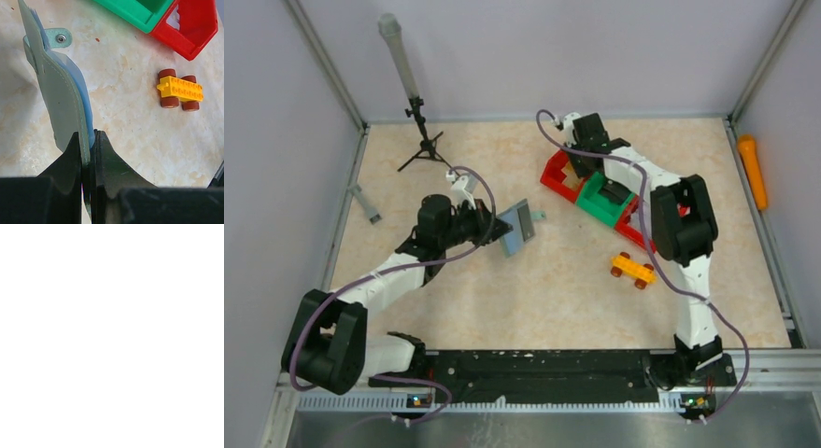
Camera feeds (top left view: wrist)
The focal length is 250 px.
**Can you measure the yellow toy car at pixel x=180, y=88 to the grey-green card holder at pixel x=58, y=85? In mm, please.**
approx 306mm

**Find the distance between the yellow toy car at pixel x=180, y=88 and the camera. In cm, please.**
Somewhere near 41cm.

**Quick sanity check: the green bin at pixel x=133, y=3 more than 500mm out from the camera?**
no

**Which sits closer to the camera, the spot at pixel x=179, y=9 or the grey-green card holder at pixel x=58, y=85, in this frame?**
The grey-green card holder at pixel x=58, y=85 sits closer.

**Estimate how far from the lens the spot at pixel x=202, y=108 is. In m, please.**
Looks like 0.51m.

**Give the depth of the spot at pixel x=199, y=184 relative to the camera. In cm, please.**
I'd estimate 46cm.

